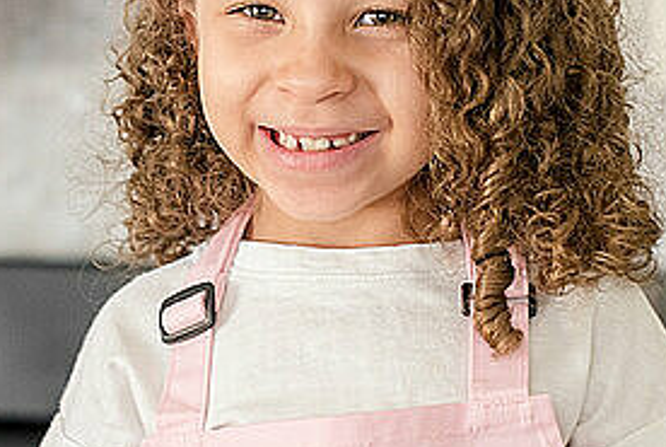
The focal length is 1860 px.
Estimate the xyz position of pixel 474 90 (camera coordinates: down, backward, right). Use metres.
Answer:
(-0.07, -1.02, 0.08)

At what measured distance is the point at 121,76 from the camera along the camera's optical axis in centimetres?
116

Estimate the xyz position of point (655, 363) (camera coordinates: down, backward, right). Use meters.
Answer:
(0.08, -1.08, 0.19)

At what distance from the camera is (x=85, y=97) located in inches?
82.9

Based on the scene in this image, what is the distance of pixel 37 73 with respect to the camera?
2.12m

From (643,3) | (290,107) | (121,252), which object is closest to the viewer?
(290,107)

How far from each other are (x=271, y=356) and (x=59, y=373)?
1.04 m

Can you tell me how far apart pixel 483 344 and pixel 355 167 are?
5.1 inches

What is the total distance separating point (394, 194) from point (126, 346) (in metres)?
0.18

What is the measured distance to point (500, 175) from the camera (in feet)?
3.43

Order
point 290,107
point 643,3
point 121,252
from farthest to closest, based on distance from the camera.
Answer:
point 643,3 → point 121,252 → point 290,107

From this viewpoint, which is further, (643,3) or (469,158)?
(643,3)

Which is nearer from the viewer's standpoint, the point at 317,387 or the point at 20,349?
the point at 317,387

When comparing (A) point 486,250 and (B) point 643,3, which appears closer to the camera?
(A) point 486,250

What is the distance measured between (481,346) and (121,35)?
108 cm

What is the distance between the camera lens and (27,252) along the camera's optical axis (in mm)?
2140

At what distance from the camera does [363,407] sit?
3.46 feet

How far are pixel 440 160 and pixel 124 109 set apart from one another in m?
0.23

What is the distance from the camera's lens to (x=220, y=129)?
104 centimetres

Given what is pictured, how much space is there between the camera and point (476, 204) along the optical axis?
106cm

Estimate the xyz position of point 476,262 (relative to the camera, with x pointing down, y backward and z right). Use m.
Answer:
(0.02, -1.07, 0.08)

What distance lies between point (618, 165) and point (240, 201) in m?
0.24

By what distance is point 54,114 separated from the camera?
2.12 m
